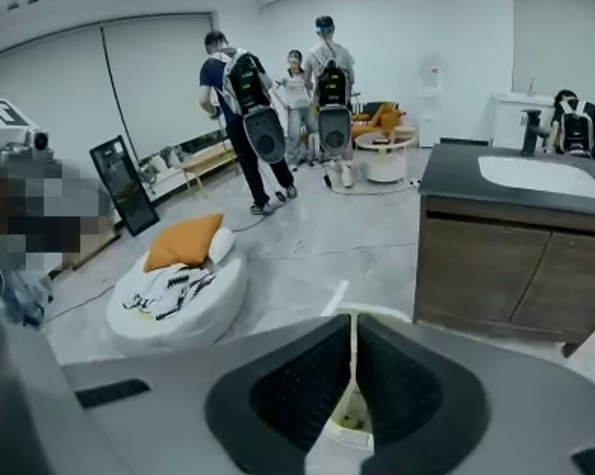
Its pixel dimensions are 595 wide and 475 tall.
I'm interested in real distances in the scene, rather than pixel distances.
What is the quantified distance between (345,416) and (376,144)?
2.080 meters

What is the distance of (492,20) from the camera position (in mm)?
1390

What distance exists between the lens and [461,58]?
192.7 cm

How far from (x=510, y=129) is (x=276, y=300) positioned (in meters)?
3.115

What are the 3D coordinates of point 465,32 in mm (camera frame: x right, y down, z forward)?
(1972, -2593, 1694)

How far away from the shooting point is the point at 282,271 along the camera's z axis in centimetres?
156.4

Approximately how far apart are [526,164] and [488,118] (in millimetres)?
2759

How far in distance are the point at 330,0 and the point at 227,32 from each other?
1.775m

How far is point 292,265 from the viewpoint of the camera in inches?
62.32

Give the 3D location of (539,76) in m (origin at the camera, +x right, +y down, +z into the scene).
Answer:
(2.896, -1.987, 1.404)

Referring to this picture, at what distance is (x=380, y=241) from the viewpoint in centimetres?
153.8

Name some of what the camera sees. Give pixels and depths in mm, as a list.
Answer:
- bin (350, 413): 758 mm

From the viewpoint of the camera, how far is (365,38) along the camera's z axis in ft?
8.275

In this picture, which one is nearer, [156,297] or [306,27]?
[156,297]

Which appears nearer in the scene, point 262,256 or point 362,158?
point 262,256

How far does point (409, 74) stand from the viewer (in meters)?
2.476

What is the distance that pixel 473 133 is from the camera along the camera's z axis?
2.408m
